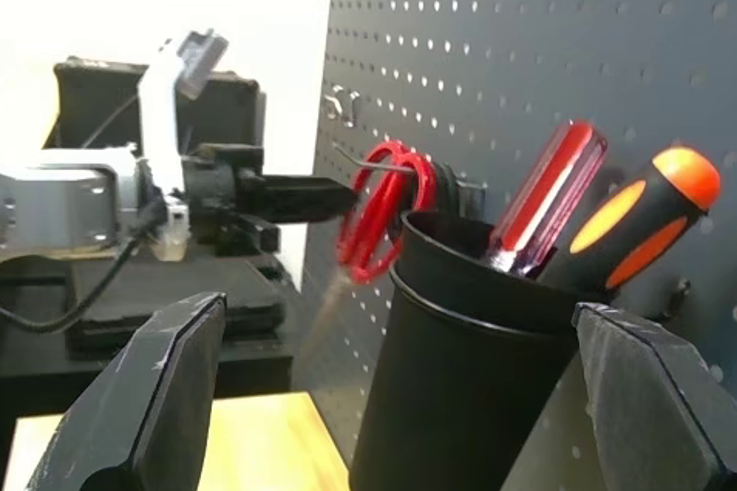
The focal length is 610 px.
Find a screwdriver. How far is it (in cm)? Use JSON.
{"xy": [655, 207], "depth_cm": 18.8}
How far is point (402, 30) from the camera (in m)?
0.455
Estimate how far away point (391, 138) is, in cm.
47.4
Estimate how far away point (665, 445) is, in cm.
8.4
